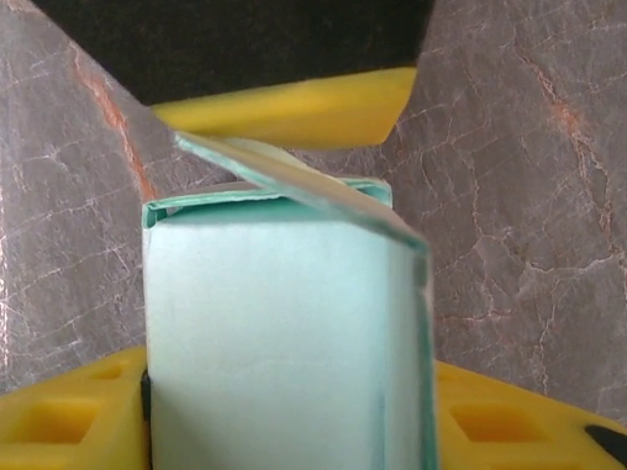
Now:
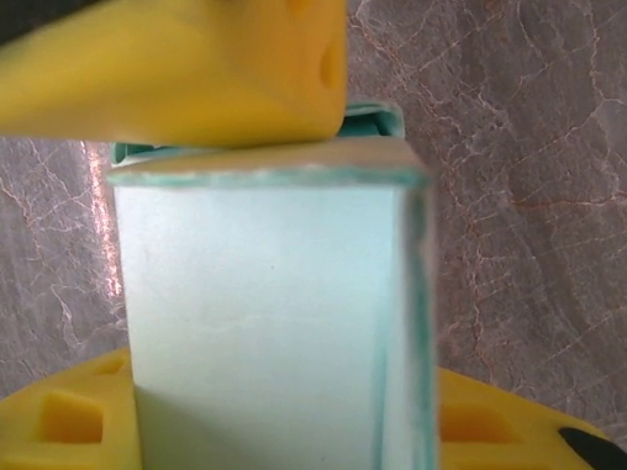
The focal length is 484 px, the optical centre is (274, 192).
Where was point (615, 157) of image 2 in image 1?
[490, 281]
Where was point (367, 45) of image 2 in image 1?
hidden
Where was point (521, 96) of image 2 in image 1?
[422, 228]
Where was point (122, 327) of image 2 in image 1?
hidden
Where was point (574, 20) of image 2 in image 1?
[461, 171]
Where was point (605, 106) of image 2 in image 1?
[483, 240]
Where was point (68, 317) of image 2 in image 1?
out of view
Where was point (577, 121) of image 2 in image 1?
[463, 251]
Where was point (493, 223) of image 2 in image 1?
hidden
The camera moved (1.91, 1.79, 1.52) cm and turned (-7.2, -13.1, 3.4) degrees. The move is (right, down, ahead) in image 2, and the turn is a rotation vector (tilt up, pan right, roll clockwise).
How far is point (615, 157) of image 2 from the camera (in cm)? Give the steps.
Same point in image 1: (490, 281)
Lens distortion: small
Corrected for the turn = (490, 281) rotated by (7.2, 13.1, -3.4) degrees = (640, 209)
Parallax in y = 209 - 157 = 52 px
Pixels from centre = 209 - 192 = 17 px
Depth = (focal length * move down - pixels from centre * move ahead) / parallax = (484 * 1.79 - 17 * 1.52) / 52 = (866.36 - 25.84) / 52 = 840.52 / 52 = 16.2 cm
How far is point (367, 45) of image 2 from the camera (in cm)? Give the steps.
Same point in image 1: hidden, so can't triangulate
Depth by eye: about 15.8 cm
